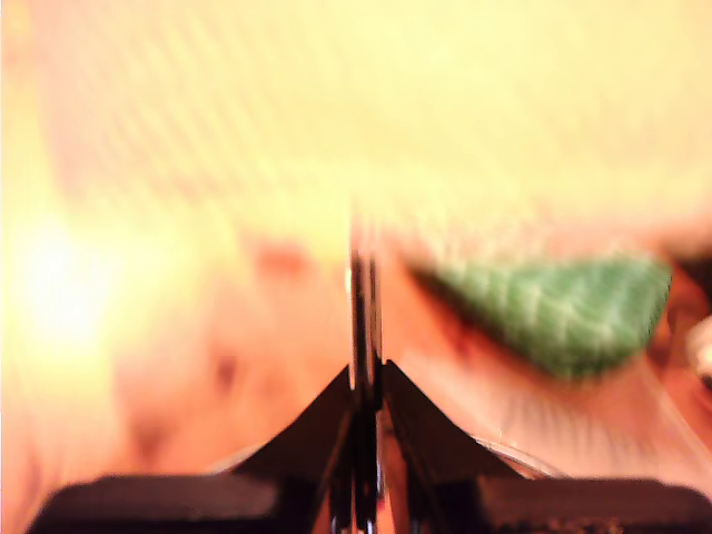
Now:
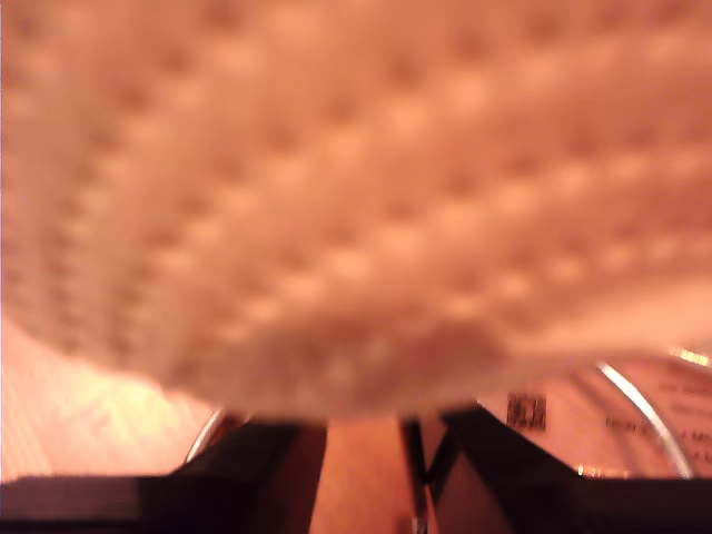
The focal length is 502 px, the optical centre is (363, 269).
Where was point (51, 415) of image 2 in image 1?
[124, 381]
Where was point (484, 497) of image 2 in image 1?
on the gripper
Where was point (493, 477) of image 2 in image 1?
on the gripper
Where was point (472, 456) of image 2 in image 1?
on the gripper
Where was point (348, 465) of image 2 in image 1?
hidden
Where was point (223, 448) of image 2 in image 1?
on the gripper
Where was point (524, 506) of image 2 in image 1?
on the gripper
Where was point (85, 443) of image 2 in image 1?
[144, 406]
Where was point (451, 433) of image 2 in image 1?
on the gripper
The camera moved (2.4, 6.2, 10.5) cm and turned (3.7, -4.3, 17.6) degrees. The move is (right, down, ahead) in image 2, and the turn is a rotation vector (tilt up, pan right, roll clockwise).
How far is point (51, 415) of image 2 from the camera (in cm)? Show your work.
In image 1: (124, 381)
Lens distortion: small
Corrected for the turn = (124, 381) rotated by (-3.7, 4.3, -17.6) degrees = (213, 473)
Shift in x = 213 − 51 = 162 px
Pixels from centre = 213 − 363 = -150 px
Depth = (focal length × move right − pixels from centre × move ahead) / shift = (502 × 2.4 − (-150) × 10.5) / 162 = (1204.8 − (-1575)) / 162 = 2779.8 / 162 = 17.2 cm
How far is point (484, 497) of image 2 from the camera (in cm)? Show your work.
In image 1: it moves with the camera, so can't triangulate
Estimated depth ≈ 7.8 cm
